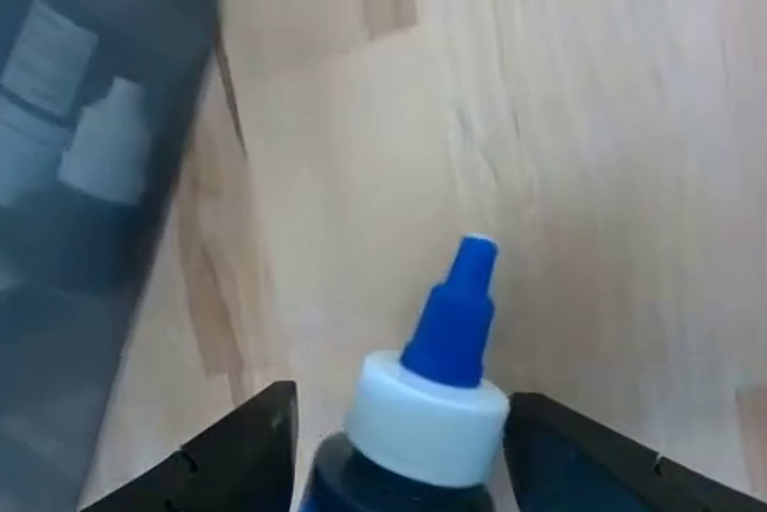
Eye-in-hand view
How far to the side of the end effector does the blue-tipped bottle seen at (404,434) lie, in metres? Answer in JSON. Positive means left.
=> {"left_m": 0.002}
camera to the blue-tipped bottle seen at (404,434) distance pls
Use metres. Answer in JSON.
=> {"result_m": 0.089}
